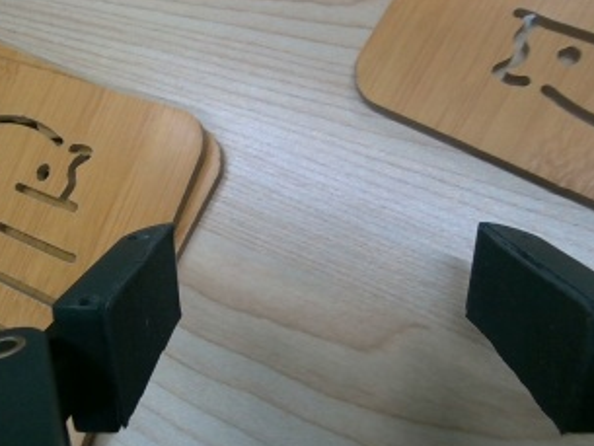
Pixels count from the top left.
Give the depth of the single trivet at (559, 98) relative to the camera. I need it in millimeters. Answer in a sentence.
Along the camera's viewing axis, the single trivet at (559, 98) is 119 mm out.
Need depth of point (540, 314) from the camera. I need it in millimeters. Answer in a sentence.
Relative to the camera, point (540, 314) sits at a depth of 73 mm.
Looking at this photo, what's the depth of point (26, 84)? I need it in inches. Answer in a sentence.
The range from the camera to point (26, 84) is 6.0 in.
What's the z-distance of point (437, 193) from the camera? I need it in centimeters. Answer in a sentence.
Point (437, 193) appears at a camera distance of 12.2 cm.
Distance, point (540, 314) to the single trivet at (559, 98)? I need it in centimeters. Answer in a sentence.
The estimated distance from the single trivet at (559, 98) to point (540, 314) is 7.6 cm.
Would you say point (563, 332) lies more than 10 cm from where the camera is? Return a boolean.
False
